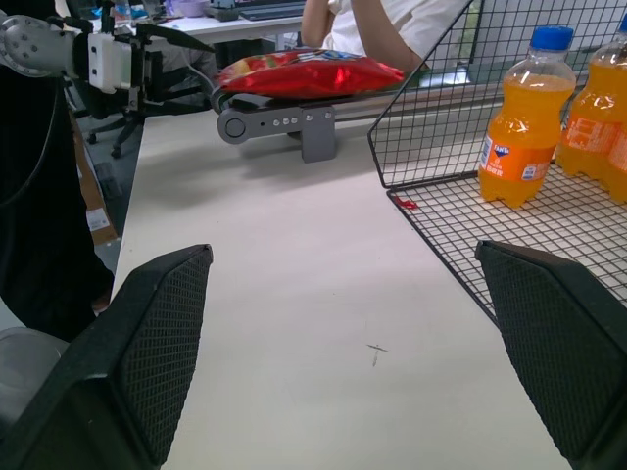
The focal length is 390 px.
Of the two, the spot at x=157, y=133 and the spot at x=607, y=60, the one nearest the camera is the spot at x=607, y=60.
Of the two, the spot at x=143, y=305 and the spot at x=237, y=243, the one nearest the camera is the spot at x=143, y=305.
Of the two, the spot at x=338, y=277 and the spot at x=573, y=210, the one nearest the camera is the spot at x=338, y=277.
Relative to the camera, the spot at x=187, y=41 sits at a depth of 417 millimetres.
A straight line from the spot at x=143, y=305 to the spot at x=338, y=277 would be 259 millimetres long.
